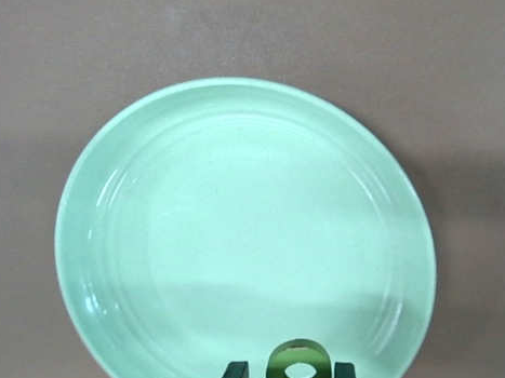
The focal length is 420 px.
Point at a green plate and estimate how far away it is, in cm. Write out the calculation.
Position in the image: (239, 221)
Endpoints: (55, 254), (430, 232)
Size in pixels = sqrt((430 - 55)**2 + (254 - 232)**2) = 376 px
True size ~ 19.3 cm
Depth = focal length * true size / size in pixels = 420 * 19.3 / 376 = 21.6 cm
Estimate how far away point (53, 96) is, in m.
0.224
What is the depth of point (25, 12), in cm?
21.3
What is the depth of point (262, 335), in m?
0.249
